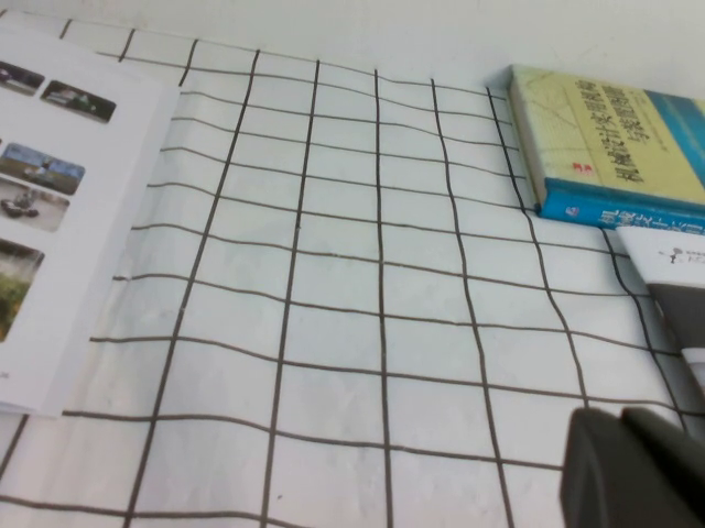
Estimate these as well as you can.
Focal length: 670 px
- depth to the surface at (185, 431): 26.5 cm.
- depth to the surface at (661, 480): 9.1 cm.
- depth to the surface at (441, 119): 51.5 cm.
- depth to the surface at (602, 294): 38.6 cm.
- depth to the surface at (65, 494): 23.9 cm.
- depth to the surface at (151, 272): 32.9 cm.
